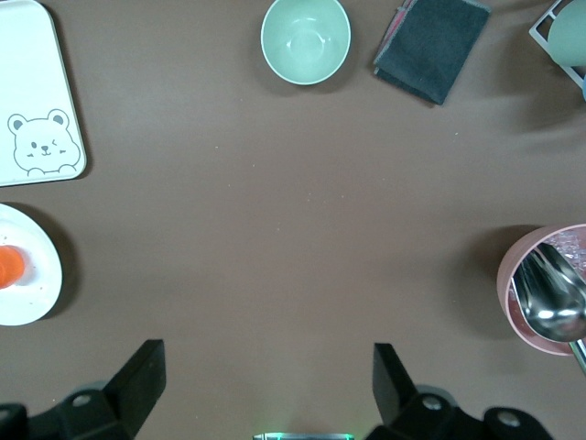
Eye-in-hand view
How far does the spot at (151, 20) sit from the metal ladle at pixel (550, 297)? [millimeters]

725 millimeters.

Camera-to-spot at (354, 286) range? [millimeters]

601 millimeters.

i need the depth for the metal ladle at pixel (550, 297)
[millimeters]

521 millimeters.

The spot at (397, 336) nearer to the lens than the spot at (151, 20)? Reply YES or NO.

NO.

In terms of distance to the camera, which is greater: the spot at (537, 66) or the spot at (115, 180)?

The spot at (115, 180).

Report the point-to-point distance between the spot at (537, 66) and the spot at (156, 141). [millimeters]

585 millimeters.

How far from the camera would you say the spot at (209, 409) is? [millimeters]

674 millimeters.

